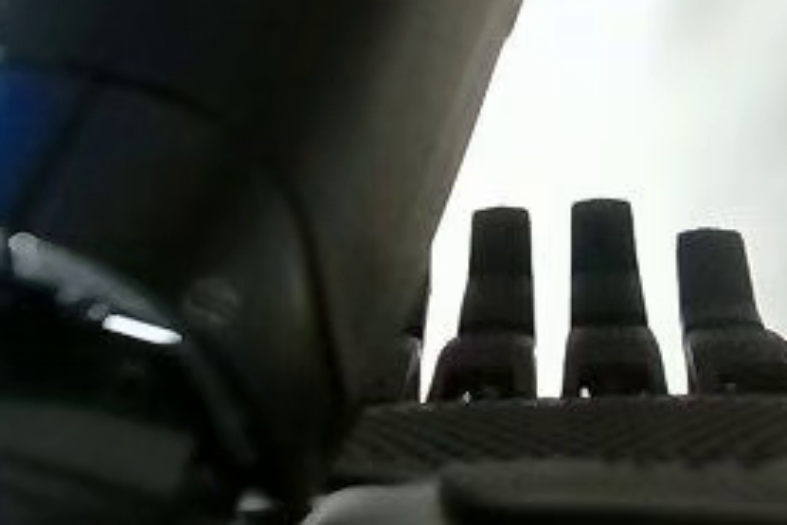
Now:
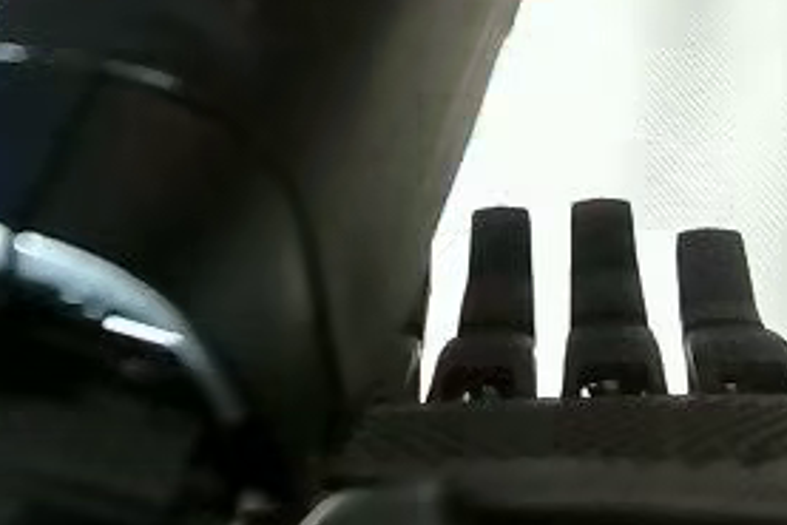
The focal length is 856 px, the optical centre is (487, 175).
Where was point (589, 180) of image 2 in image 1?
[649, 4]
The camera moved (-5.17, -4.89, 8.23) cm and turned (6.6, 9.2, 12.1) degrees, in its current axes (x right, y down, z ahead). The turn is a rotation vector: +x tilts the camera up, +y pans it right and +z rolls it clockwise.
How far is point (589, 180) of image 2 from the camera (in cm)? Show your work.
Same point in image 1: (649, 4)
Lens distortion: small
Corrected for the turn = (649, 4) rotated by (-6.6, -9.2, -12.1) degrees = (481, 91)
Shift in x = 481 − 589 = -108 px
Pixels from centre = 481 − 487 = -6 px
Depth = (focal length × move right − pixels from centre × move ahead) / shift = (856 × (-5.17) − (-6) × 8.23) / (-108) = (-4425.52 − (-49.38)) / (-108) = -4376.14 / (-108) = 40.5 cm
